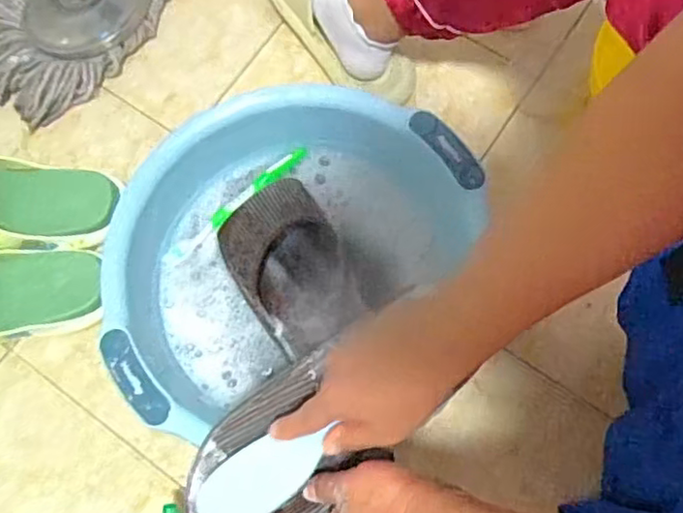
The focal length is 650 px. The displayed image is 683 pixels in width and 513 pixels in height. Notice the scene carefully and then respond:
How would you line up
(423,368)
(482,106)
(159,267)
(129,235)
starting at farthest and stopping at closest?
(482,106)
(159,267)
(129,235)
(423,368)

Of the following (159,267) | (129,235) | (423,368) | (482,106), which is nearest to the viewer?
(423,368)

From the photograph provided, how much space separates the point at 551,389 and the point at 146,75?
0.604m

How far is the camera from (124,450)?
2.245ft

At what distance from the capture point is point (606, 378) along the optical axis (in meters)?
0.639

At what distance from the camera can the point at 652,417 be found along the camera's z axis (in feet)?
1.748

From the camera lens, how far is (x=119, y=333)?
579mm

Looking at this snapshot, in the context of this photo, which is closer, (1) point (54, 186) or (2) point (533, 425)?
(2) point (533, 425)

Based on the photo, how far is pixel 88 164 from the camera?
77.7 cm

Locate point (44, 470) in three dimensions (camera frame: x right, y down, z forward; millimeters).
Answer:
(-307, 221, 667)

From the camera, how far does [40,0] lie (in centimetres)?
76.9

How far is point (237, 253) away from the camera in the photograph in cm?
64.8

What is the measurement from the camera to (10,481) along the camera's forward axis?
26.05 inches

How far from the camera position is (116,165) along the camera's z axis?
30.68 inches

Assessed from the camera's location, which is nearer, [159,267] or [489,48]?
[159,267]

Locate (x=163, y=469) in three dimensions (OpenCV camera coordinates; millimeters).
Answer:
(-186, 224, 679)

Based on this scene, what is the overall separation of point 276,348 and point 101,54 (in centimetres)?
43.1

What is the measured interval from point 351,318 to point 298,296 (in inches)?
2.27

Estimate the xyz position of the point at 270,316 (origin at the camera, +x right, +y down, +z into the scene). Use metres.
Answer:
(-0.070, 0.058, 0.635)

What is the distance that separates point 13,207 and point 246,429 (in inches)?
15.97

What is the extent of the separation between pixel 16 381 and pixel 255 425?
0.343 m

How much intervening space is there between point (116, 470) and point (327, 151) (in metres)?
0.404

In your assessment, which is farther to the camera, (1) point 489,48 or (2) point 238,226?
(1) point 489,48
